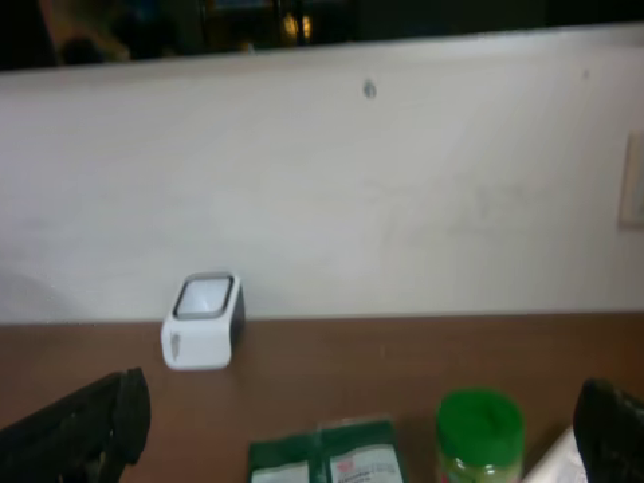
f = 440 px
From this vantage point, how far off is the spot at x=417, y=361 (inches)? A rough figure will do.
22in
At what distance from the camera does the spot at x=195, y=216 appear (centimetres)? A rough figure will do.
67cm
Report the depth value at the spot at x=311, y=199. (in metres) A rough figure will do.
0.64m
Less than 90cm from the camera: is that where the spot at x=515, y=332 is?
Yes
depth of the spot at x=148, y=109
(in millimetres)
629mm
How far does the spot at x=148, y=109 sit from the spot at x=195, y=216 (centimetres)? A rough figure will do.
16cm
